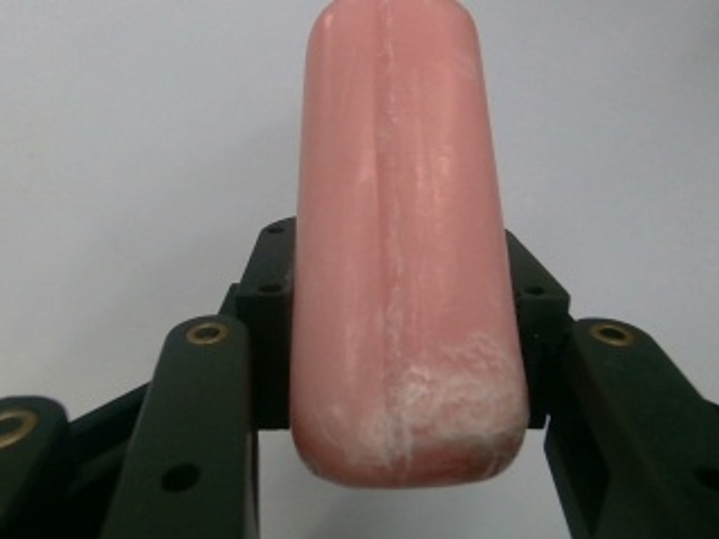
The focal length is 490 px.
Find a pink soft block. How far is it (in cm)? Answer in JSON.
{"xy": [412, 414], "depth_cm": 6.9}
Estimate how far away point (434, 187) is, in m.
0.08
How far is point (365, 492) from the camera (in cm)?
15.4
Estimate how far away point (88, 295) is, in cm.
17.8
